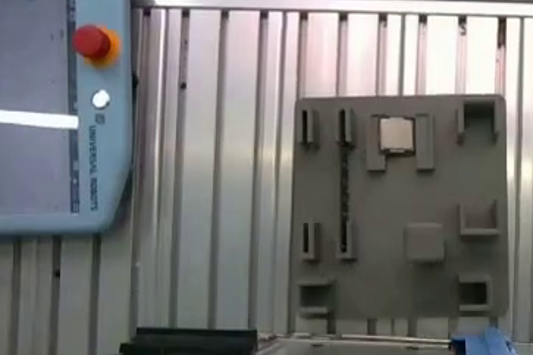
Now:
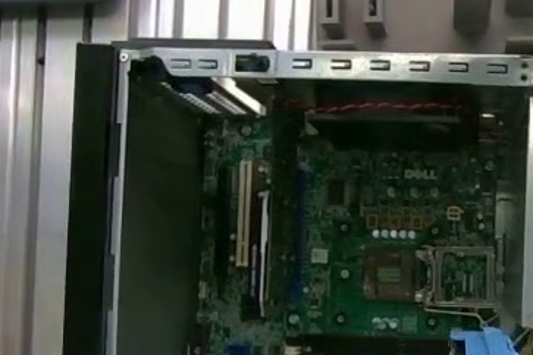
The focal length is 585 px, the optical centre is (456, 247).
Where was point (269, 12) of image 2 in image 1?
[254, 235]
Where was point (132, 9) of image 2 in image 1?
[136, 234]
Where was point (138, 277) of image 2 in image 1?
out of view
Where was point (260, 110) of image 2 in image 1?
hidden
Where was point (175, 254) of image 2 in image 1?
out of view
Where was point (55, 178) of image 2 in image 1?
out of view
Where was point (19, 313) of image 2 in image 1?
out of view
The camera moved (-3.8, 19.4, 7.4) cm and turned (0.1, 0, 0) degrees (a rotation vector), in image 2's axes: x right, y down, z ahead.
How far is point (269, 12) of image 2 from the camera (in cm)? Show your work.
Same point in image 1: (254, 235)
Lens distortion: small
Corrected for the turn = (254, 235) rotated by (-0.1, 0, 0) degrees = (254, 236)
Disparity in y = 236 - 12 = 224 px
Pixels from centre = 236 - 247 = -11 px
Depth = (focal length · move down - pixels from centre · move ahead) / disparity = (585 · 19.4 - (-11) · 7.4) / 224 = (11349 - (-81.4)) / 224 = 11430.4 / 224 = 51.0 cm
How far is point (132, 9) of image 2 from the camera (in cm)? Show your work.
Same point in image 1: (136, 234)
Lens distortion: small
Corrected for the turn = (136, 234) rotated by (-0.1, 0, 0) degrees = (136, 235)
Disparity in y = 235 - 9 = 226 px
Pixels from centre = 235 - 247 = -12 px
Depth = (focal length · move down - pixels from centre · move ahead) / disparity = (585 · 19.4 - (-12) · 7.4) / 226 = (11349 - (-88.8)) / 226 = 11437.8 / 226 = 50.6 cm
